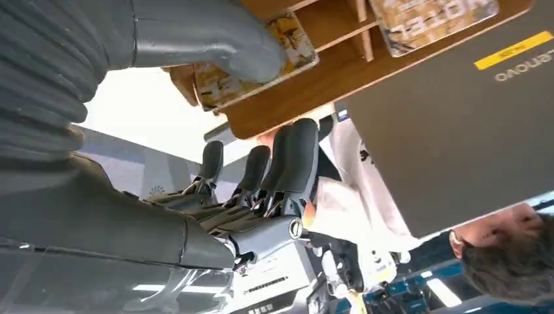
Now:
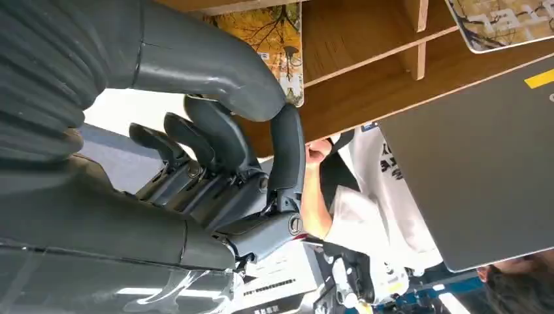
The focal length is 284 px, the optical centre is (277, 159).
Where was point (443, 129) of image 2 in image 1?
[402, 105]
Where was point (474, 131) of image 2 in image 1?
[429, 105]
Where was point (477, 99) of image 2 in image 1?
[431, 77]
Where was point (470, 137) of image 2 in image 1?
[425, 111]
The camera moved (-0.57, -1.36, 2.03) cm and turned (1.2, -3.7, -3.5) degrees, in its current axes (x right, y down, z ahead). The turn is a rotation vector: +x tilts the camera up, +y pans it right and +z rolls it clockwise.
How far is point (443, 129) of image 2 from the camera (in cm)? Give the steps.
Match in image 1: (402, 105)
Lens distortion: small
Without the rotation = (402, 105) rotated by (-1.2, 3.7, 3.5) degrees = (427, 118)
Parallax in x = 427 - 443 = -16 px
Pixels from centre = 427 - 277 = 150 px
Depth = (focal length * move right - pixels from centre * move ahead) / parallax = (284 * (-0.57) - 150 * 2.03) / (-16) = (-161.88 - 304.5) / (-16) = -466.38 / (-16) = 29.1 cm
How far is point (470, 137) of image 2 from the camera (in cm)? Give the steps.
Match in image 1: (425, 111)
Lens distortion: small
Without the rotation = (425, 111) rotated by (-1.2, 3.7, 3.5) degrees = (451, 125)
Parallax in x = 451 - 470 = -19 px
Pixels from centre = 451 - 277 = 174 px
Depth = (focal length * move right - pixels from centre * move ahead) / parallax = (284 * (-0.57) - 174 * 2.03) / (-19) = (-161.88 - 353.22) / (-19) = -515.1 / (-19) = 27.1 cm
